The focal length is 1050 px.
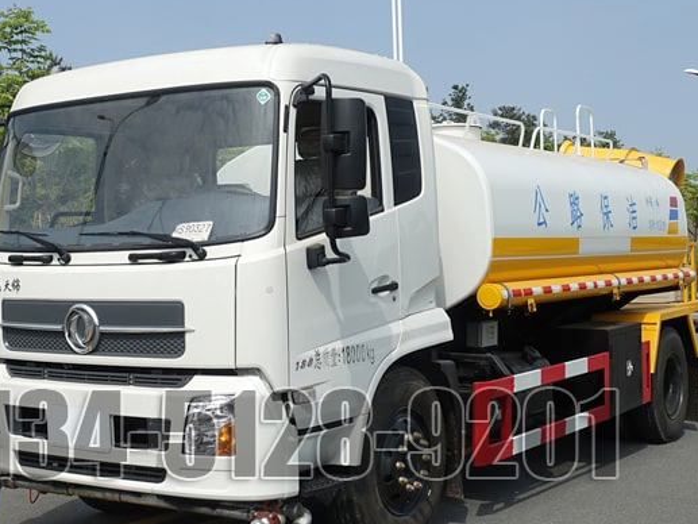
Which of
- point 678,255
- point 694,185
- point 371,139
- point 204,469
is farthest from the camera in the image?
point 694,185

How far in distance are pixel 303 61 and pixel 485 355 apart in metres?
2.59

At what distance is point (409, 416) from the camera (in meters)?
5.75

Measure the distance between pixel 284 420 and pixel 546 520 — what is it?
95.2 inches

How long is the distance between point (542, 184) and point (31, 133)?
356 cm

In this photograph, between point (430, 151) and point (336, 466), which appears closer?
point (336, 466)

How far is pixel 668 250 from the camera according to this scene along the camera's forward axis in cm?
994

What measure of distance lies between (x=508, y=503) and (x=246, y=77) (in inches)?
136

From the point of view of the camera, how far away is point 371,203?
5.54 meters

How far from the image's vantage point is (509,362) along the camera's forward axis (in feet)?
23.7

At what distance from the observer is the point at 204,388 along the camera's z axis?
15.5ft

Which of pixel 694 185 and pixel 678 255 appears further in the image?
pixel 694 185

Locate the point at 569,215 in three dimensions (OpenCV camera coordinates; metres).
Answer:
(1.61, -0.34, 7.81)

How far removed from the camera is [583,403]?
8006mm

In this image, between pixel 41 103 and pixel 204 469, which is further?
pixel 41 103

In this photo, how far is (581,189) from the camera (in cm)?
813

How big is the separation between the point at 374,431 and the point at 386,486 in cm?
38

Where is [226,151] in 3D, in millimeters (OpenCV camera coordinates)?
(-594, -532, 5050)

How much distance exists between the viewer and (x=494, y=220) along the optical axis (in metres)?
6.68

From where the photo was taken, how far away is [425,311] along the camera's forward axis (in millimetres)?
6063

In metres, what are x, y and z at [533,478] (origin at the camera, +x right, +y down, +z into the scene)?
(1.35, 1.58, 7.72)

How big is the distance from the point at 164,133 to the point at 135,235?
0.56m

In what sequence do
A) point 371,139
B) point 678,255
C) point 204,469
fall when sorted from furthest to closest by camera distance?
point 678,255, point 371,139, point 204,469
